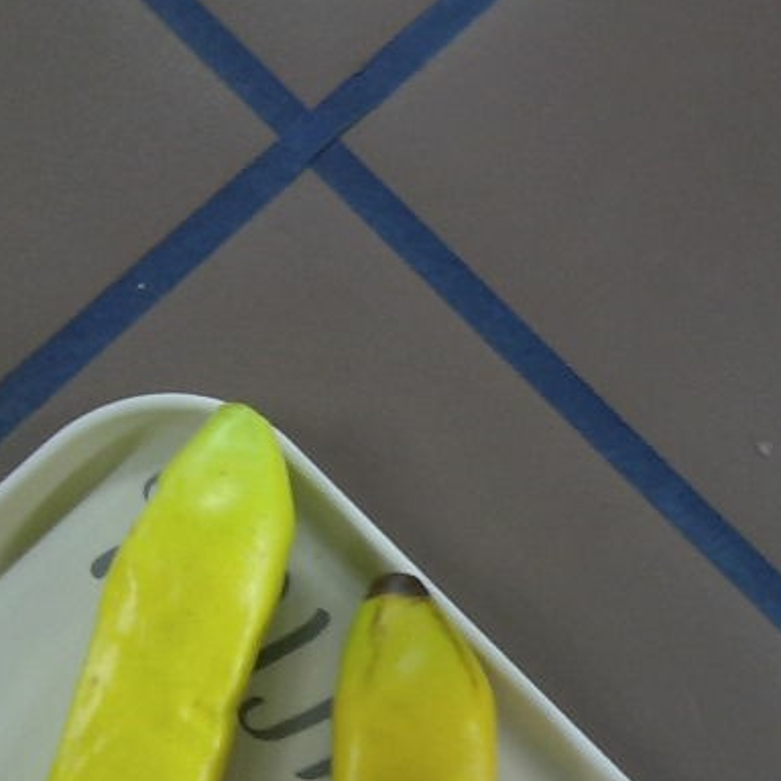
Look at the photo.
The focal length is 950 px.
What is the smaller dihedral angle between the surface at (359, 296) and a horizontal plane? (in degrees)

0

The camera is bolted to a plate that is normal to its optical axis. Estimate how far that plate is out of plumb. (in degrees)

77

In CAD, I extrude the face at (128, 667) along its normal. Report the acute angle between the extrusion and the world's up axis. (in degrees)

6

